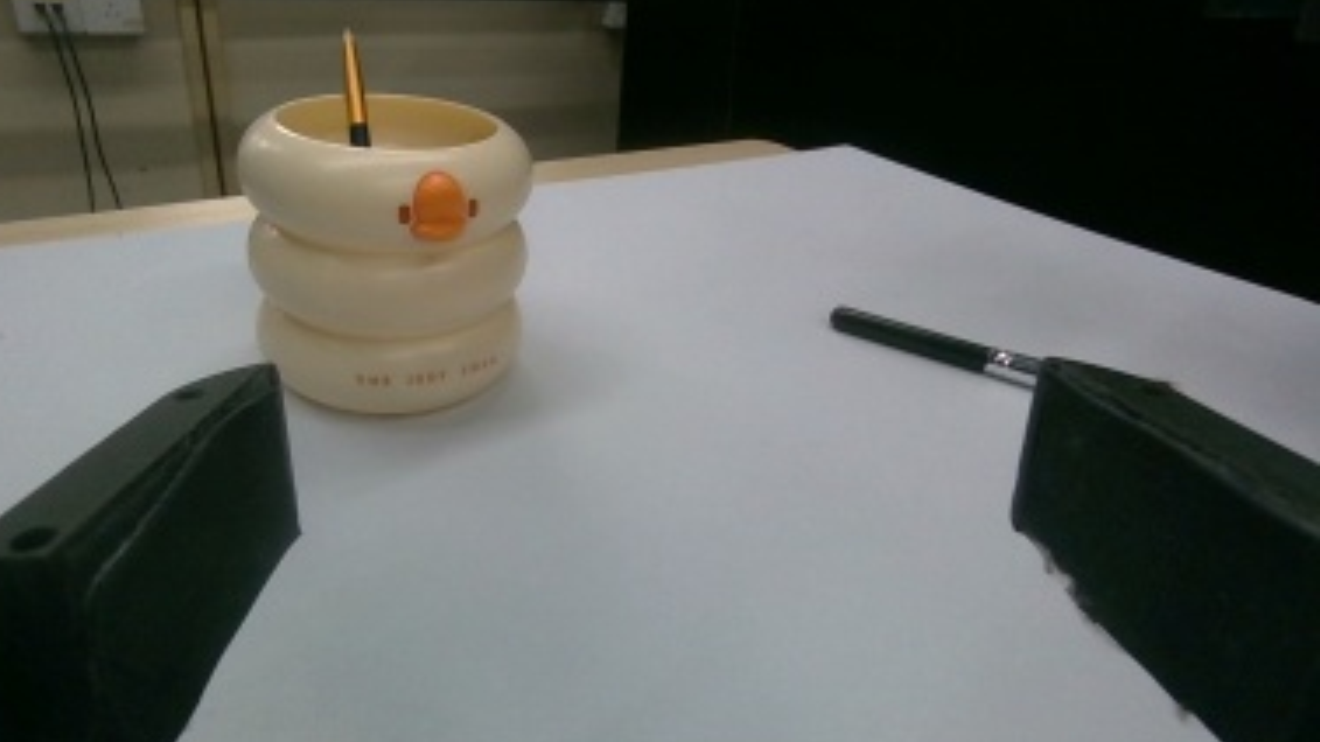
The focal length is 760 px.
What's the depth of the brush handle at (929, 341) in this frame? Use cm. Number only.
36.2
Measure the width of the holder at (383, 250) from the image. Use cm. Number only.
9.7
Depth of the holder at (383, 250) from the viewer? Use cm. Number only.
24.5
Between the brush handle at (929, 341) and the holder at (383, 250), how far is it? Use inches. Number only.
10.2
